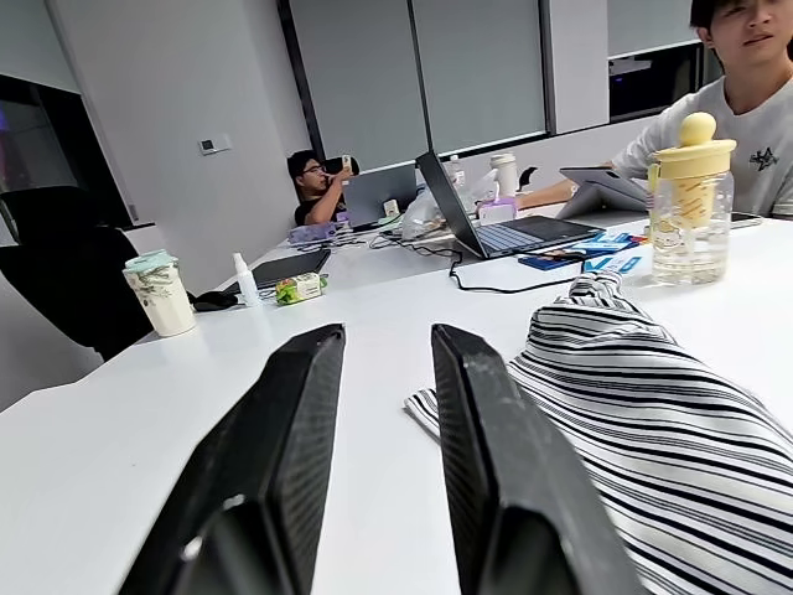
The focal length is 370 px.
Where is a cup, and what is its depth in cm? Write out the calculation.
Location: (161, 291)
Edges: (146, 254), (172, 335)
Span in pixels = sqrt((172 - 146)^2 + (335 - 254)^2) = 85 px
Actual span ≈ 15.1 cm
Distance from the camera = focal length * actual span / span in pixels = 370 * 15.1 / 85 = 65.7 cm
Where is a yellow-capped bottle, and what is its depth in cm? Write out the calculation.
Location: (693, 198)
Edges: (685, 283), (694, 113)
Span in pixels = sqrt((694 - 685)^2 + (283 - 113)^2) = 170 px
Actual span ≈ 19.4 cm
Distance from the camera = focal length * actual span / span in pixels = 370 * 19.4 / 170 = 42.2 cm
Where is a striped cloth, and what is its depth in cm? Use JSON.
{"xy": [644, 371], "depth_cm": 26.5}
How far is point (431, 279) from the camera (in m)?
0.710
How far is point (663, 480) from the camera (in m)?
0.210
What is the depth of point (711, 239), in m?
0.448
